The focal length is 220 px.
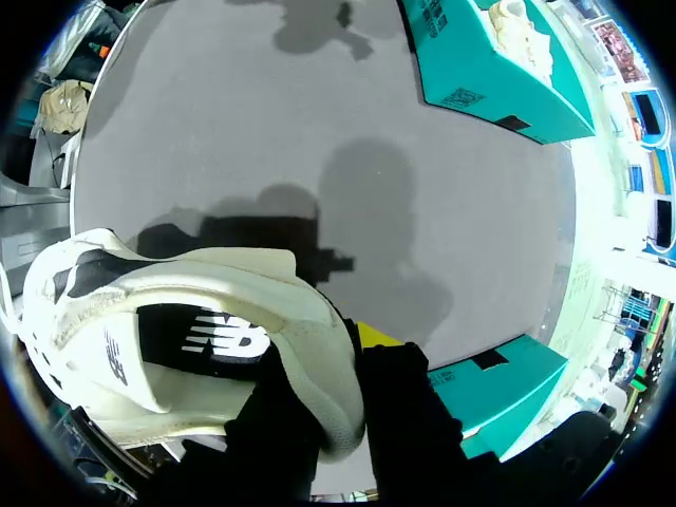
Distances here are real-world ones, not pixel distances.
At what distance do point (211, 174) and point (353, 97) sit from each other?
0.189 meters

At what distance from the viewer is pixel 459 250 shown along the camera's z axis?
275mm

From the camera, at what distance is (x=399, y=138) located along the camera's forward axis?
241 mm

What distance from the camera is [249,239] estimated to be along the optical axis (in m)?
0.236

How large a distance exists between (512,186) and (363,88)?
10.65 inches

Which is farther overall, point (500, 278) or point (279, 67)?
point (500, 278)

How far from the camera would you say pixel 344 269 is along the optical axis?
0.256 metres

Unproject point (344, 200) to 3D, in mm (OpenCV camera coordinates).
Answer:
(2, -48, 244)

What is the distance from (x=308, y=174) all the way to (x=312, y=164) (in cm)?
1.2

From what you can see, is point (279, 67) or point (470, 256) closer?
point (279, 67)

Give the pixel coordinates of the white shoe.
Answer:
(211, 316)

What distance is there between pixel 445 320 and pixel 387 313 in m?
0.097

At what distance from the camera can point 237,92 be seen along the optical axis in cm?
20.5

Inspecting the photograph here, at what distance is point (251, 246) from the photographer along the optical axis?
9.33 inches

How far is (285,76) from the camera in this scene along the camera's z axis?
0.692ft

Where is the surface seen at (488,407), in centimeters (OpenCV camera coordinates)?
(19.6, 22.0, 19.2)

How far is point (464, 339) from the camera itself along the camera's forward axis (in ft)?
0.993

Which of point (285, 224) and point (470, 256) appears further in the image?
point (470, 256)
